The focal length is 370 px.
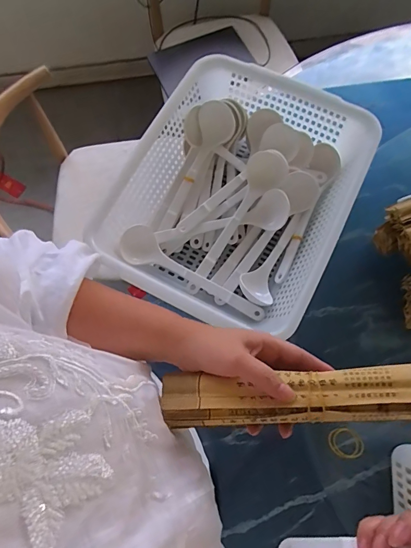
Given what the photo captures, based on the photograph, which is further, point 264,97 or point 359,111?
point 264,97

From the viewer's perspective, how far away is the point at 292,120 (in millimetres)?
688

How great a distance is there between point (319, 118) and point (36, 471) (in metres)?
0.670

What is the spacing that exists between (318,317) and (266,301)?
0.101 metres

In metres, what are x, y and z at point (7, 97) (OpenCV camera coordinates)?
(-0.457, -0.408, 0.859)

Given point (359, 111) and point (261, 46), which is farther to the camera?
point (261, 46)

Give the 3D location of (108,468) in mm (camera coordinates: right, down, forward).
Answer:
(-58, 116, 222)

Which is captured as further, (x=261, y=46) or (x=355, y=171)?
(x=261, y=46)

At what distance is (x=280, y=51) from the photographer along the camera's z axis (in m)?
1.334

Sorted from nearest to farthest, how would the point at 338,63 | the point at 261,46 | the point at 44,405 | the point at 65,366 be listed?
the point at 44,405 → the point at 65,366 → the point at 338,63 → the point at 261,46

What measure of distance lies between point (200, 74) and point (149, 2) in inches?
35.51

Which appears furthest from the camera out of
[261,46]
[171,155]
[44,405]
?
[261,46]

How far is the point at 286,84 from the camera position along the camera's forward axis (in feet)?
2.170

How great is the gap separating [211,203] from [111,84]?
1.495m

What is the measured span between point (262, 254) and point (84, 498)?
0.514m

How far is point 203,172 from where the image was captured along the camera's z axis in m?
0.682

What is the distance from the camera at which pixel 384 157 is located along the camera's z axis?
72.9cm

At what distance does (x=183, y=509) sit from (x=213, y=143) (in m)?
0.566

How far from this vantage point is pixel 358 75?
0.865m

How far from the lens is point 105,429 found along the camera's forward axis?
23.2cm

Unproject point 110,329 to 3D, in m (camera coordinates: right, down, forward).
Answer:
(-0.089, 0.052, 0.350)

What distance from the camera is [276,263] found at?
2.159ft

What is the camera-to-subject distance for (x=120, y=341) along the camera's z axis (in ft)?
1.159
